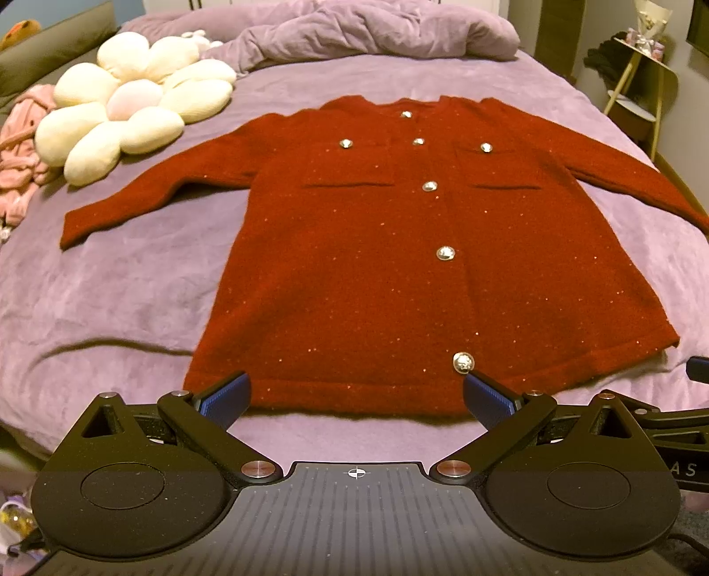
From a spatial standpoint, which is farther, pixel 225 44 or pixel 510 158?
pixel 225 44

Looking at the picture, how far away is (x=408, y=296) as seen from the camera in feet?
0.93

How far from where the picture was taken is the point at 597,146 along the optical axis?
453 mm

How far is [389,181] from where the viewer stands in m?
0.39

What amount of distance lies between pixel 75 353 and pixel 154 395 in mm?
147

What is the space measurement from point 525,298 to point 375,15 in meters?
0.98

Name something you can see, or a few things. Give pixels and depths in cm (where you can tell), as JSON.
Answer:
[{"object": "rumpled purple duvet", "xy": [377, 31], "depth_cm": 76.9}, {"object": "cream flower-shaped cushion", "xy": [129, 106], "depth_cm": 56.5}, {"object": "small side table", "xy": [655, 62]}, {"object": "bed", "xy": [111, 288], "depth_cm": 32.8}]

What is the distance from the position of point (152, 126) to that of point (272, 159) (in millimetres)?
339

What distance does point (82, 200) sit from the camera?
0.48 meters

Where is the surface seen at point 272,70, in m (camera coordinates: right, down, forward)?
(-0.248, -0.664, 0.804)

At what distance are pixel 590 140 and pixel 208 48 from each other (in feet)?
3.53

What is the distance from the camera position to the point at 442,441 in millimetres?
238

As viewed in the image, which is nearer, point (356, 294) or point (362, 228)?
point (356, 294)

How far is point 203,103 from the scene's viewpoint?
601 millimetres

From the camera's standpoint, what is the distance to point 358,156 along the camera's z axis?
0.43 metres

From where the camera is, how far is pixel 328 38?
0.79 meters

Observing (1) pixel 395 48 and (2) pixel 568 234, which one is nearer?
(2) pixel 568 234

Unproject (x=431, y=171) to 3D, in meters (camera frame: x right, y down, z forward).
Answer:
(0.098, -0.157, 0.400)
